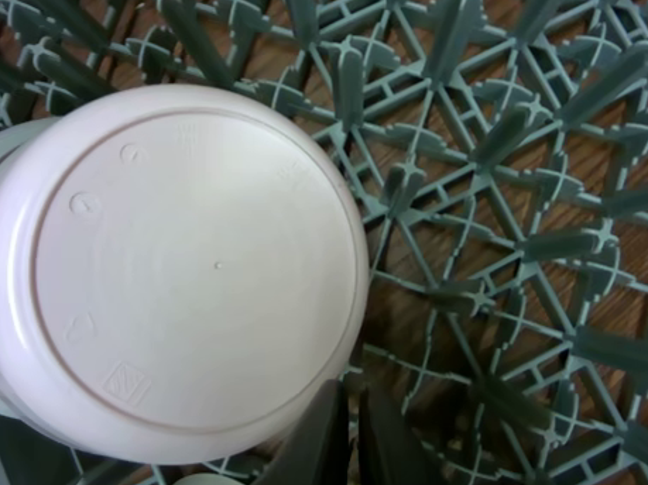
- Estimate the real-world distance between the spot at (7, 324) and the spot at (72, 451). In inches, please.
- 7.1 inches
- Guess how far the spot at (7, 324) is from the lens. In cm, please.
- 9.4 centimeters
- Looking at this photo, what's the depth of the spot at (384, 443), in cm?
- 6.7 centimeters
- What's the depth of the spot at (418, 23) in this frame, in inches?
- 9.8 inches
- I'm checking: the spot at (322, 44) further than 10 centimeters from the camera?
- Yes
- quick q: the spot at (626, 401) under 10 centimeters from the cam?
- No
